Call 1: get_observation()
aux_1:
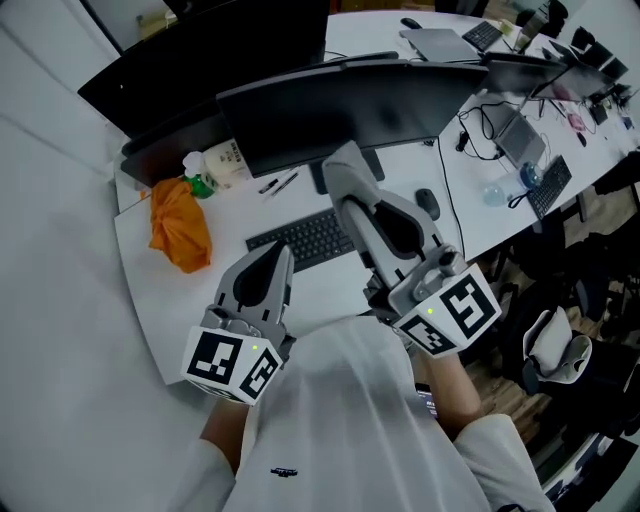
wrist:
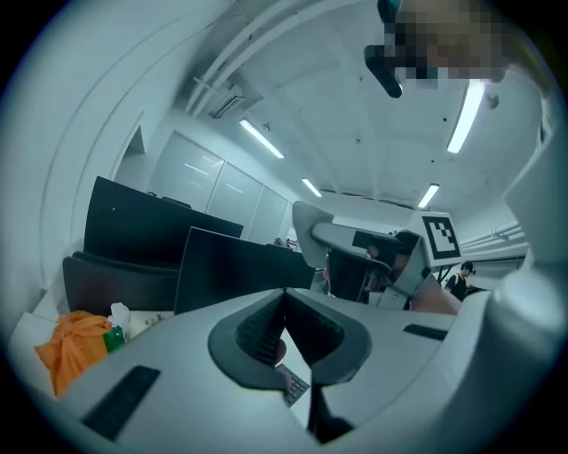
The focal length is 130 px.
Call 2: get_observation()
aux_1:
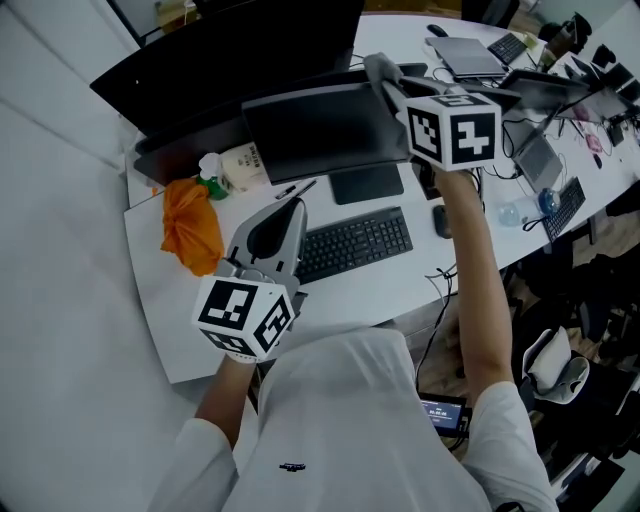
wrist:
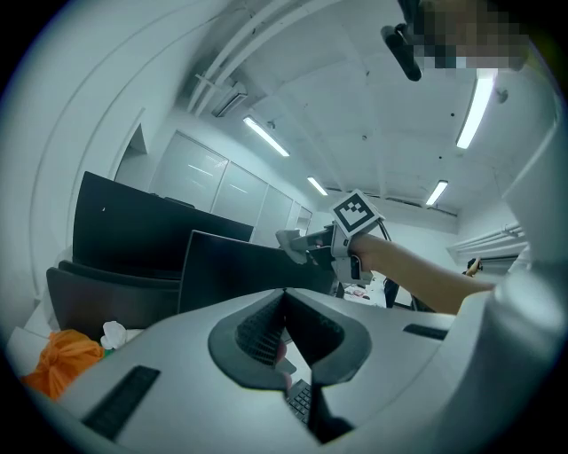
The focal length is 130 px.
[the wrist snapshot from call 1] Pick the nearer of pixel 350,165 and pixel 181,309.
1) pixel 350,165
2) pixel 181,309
2) pixel 181,309
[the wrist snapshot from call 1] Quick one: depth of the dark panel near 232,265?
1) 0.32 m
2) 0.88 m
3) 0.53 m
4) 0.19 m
1) 0.32 m
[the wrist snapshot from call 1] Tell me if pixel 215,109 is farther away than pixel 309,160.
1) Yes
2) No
2) No
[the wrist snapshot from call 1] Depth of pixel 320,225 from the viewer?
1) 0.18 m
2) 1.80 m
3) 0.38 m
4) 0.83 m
1) 0.18 m
